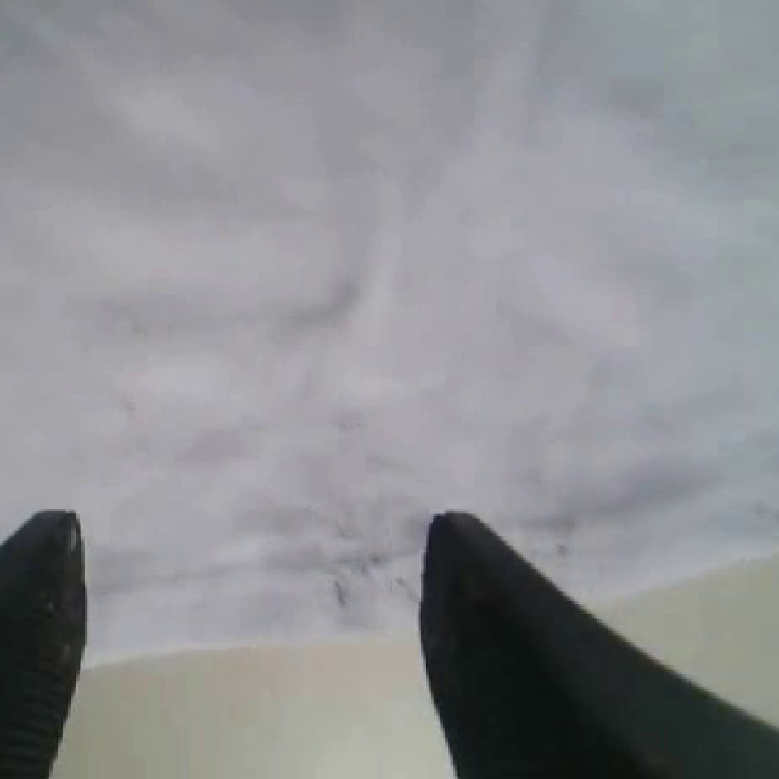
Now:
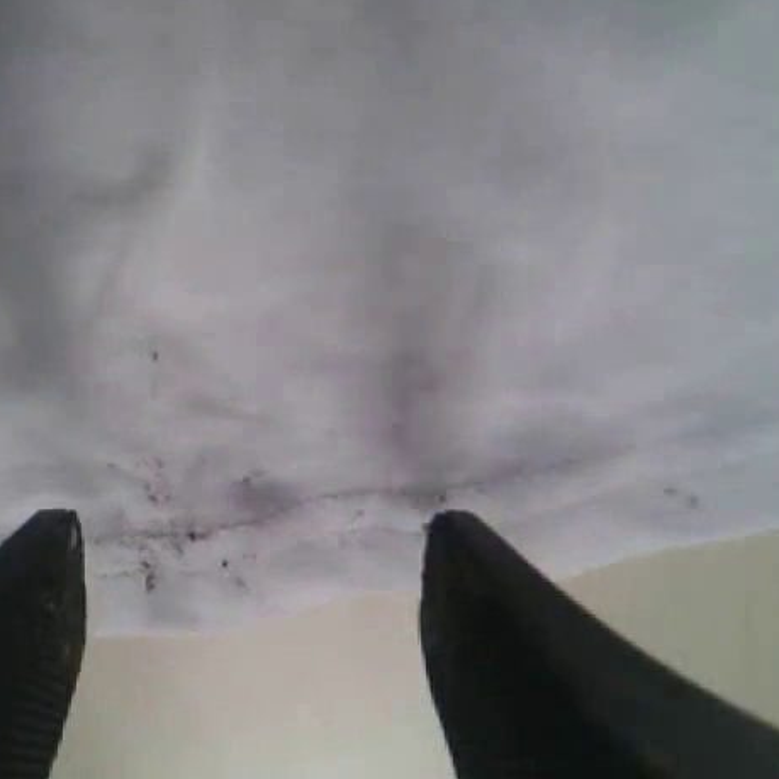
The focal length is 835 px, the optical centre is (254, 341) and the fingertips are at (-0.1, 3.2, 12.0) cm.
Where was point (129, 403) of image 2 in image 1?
[324, 463]
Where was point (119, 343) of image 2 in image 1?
[317, 420]
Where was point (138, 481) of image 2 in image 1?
[330, 521]
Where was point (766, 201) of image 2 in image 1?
out of view
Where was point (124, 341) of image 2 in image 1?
[321, 418]
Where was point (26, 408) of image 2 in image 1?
[247, 470]
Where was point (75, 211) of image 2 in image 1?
[286, 327]
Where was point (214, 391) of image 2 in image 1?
[388, 451]
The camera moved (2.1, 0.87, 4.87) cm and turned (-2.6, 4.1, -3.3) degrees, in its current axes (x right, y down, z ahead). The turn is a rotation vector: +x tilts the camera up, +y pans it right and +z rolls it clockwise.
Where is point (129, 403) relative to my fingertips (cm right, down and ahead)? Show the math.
Match in image 1: (324, 463)
Lens distortion: small
With the camera's turn undone = (324, 463) rotated by (2.6, -4.1, 3.3) degrees = (258, 426)
Parallax in x = 258 - 129 = 129 px
Pixels from centre = 258 - 254 = 4 px
Depth = (focal length · move right - pixels from centre · move ahead) / parallax = (835 · 2.1 - 4 · 4.87) / 129 = (1753.5 - 19.48) / 129 = 1734.02 / 129 = 13.4 cm
Right of the camera = (x - centre x) · depth / focal length = (129 - 254) · 13.4 / 835 = -2.0 cm
Down from the camera = (y - centre y) · depth / focal length = (403 - 341) · 13.4 / 835 = 1.0 cm
From the fingertips = (right, down, depth) - fingertips = (-2.0, 1.0, 13.4) - (-0.1, 3.2, 12.0) = (-1.9, -2.2, 1.4) cm
Would the fingertips close on that exact spot? no
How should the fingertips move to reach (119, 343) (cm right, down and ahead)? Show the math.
Match in image 1: (317, 420)
Lens distortion: small
With the camera's turn undone = (317, 420) rotated by (2.6, -4.1, 3.3) degrees = (254, 384)
Parallax in x = 254 - 119 = 135 px
Pixels from centre = 254 - 254 = 0 px
Depth = (focal length · move right - pixels from centre · move ahead) / parallax = (835 · 2.1 - 0 · 4.87) / 135 = (1753.5 - 0) / 135 = 1753.5 / 135 = 13.0 cm
Right of the camera = (x - centre x) · depth / focal length = (119 - 254) · 13.0 / 835 = -2.1 cm
Down from the camera = (y - centre y) · depth / focal length = (343 - 341) · 13.0 / 835 = 0.0 cm
From the fingertips = (right, down, depth) - fingertips = (-2.1, 0.0, 13.0) - (-0.1, 3.2, 12.0) = (-2.0, -3.2, 1.0) cm
Would the fingertips close on that exact spot? no
